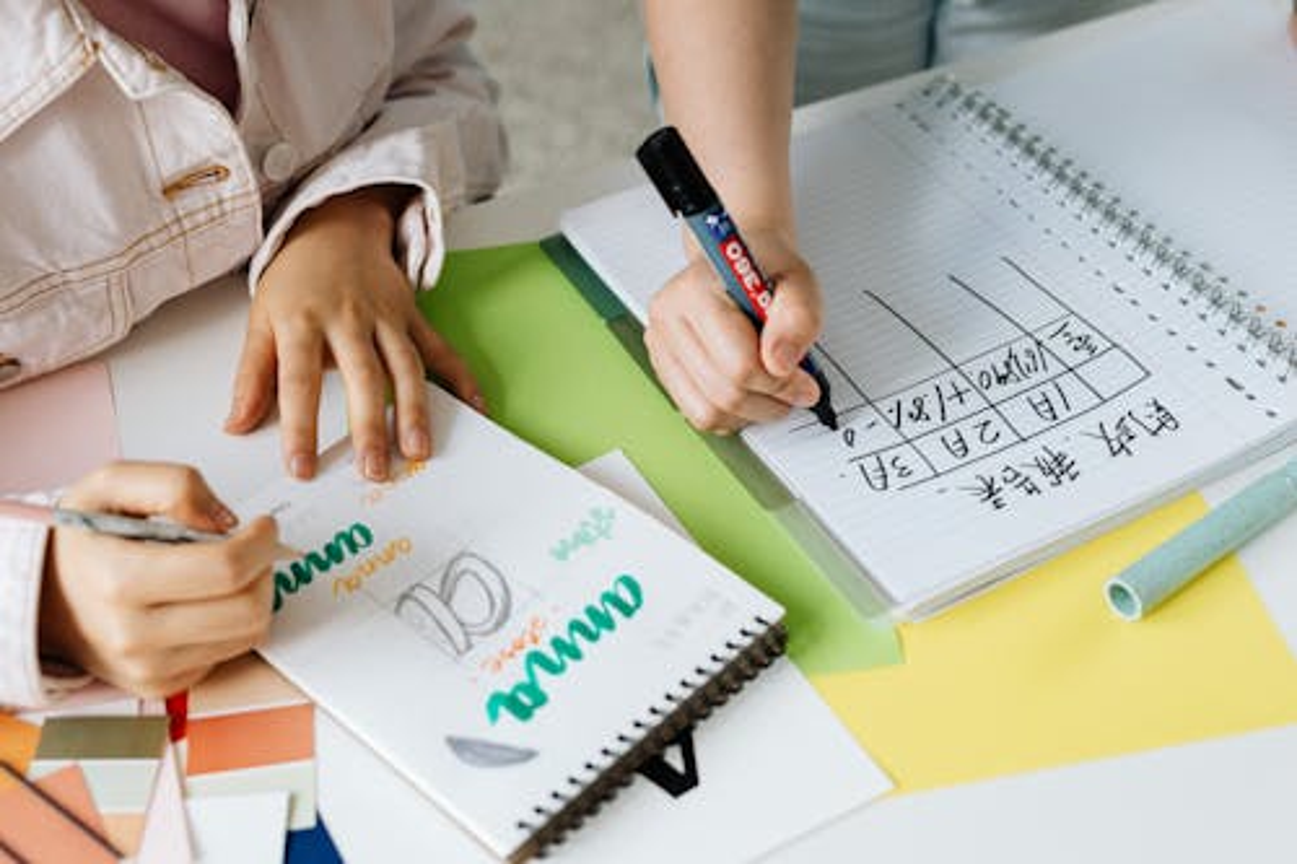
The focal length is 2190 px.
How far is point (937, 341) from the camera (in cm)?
98.6
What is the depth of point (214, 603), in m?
0.85
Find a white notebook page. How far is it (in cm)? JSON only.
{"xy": [496, 618], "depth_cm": 87.0}
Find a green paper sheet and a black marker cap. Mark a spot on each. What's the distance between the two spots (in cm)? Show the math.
Green paper sheet: pixel (629, 416), depth: about 97.7 cm
Black marker cap: pixel (675, 172), depth: about 92.3 cm
Gap in the image plane: about 10.5 cm
Depth gap = 97.7 - 92.3 = 5.4 cm
Total distance = sqrt(gap in the image plane^2 + depth gap^2) = sqrt(10.5^2 + 5.4^2) = 11.8 cm
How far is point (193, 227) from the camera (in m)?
1.01
